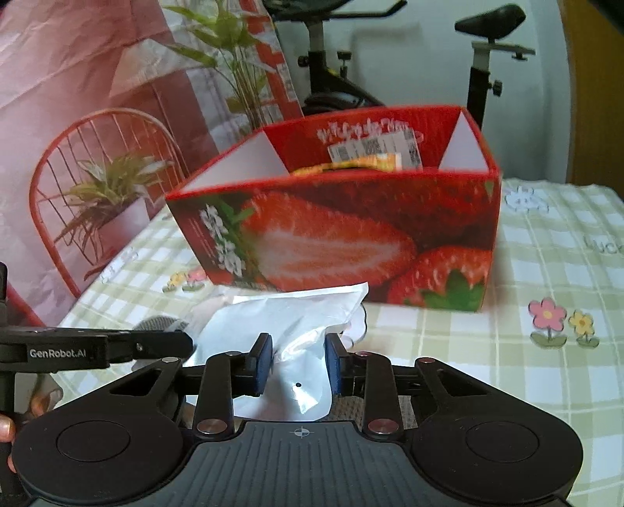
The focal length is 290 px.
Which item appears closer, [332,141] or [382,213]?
[382,213]

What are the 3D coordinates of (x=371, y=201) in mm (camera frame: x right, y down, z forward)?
(50, -49, 192)

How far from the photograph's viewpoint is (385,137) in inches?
14.13

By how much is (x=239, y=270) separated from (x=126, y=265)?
319 millimetres

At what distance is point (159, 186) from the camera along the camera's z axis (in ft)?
2.17

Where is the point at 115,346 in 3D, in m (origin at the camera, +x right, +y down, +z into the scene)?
(-0.100, 0.040, 0.133)

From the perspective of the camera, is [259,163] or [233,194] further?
[259,163]

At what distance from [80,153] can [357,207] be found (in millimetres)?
633

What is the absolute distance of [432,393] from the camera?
0.213 feet

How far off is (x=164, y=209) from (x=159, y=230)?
11.4cm

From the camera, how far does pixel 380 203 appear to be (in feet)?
0.62

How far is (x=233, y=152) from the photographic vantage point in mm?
372

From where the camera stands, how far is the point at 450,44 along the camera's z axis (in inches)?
29.46

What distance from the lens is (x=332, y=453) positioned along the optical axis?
4.7 centimetres

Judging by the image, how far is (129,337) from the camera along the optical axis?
0.15m

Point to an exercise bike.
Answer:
(479, 51)

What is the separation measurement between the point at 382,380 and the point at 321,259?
0.18 m

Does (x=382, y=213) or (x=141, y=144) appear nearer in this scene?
(x=382, y=213)
